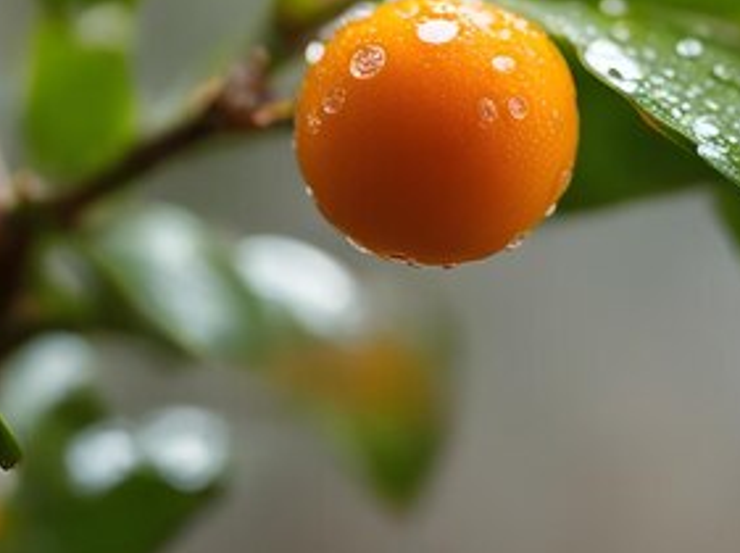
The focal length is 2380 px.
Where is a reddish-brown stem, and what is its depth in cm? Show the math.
Location: (175, 140)
Edge pixels: (40, 219), (267, 85)
Span in the image = sqrt((267 - 40)^2 + (219 - 85)^2) = 264 px
Actual span: about 3.0 cm
Distance = focal length * actual span / span in the image = 2380 * 3.0 / 264 = 27.0 cm
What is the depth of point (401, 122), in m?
0.224
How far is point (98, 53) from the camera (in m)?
0.331
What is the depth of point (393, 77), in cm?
22.5
